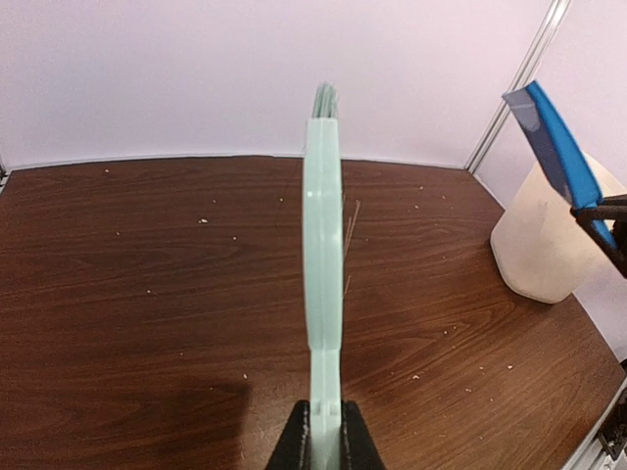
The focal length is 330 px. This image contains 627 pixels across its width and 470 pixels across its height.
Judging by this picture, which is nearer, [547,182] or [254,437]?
[254,437]

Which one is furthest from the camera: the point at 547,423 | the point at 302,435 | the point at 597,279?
the point at 597,279

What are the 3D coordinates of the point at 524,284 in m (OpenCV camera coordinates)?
(0.374, 0.073, 0.528)

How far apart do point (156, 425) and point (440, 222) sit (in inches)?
23.20

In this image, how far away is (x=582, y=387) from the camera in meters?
0.42

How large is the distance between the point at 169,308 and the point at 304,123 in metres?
0.44

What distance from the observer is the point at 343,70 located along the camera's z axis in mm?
573

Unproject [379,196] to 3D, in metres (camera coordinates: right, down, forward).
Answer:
(0.113, -0.095, 0.634)

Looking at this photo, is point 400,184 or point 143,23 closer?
point 143,23

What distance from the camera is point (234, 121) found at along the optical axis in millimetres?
567

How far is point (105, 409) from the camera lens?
244mm

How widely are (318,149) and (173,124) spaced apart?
0.54 metres

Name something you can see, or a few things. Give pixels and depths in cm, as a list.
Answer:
- pale green hand brush (322, 245): 8.1 cm

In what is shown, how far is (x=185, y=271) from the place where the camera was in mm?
388

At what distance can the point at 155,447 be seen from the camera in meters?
0.24

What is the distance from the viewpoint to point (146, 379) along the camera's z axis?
282 millimetres

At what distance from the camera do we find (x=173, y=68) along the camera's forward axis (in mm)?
450

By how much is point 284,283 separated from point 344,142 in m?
0.40
